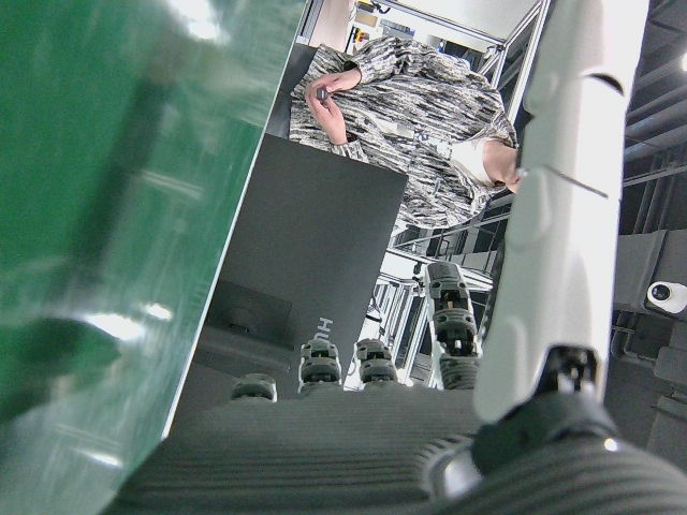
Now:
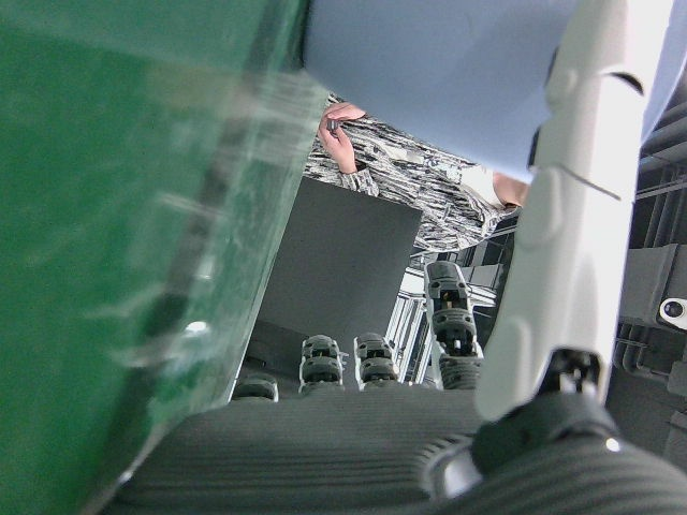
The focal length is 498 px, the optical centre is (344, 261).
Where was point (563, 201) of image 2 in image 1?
moved
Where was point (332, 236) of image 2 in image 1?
[315, 201]
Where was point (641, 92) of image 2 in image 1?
moved
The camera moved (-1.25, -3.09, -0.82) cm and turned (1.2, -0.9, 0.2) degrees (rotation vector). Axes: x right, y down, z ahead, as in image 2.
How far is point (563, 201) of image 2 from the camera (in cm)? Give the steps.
Same point in image 1: it moved, so can't triangulate
Depth ≈ 7.3 cm
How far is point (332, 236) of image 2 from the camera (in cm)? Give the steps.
Same point in image 1: (315, 201)
Lens distortion: small
Corrected for the turn = (315, 201) rotated by (-1.2, 0.9, -0.2) degrees = (323, 212)
Shift in y = 212 - 236 = -24 px
Pixels from centre = 212 - 261 = -49 px
Depth = (focal length · move down - pixels from centre · move ahead) / shift = (498 · (-3.09) - (-49) · (-0.82)) / (-24) = (-1538.82 - 40.18) / (-24) = -1579 / (-24) = 65.8 cm
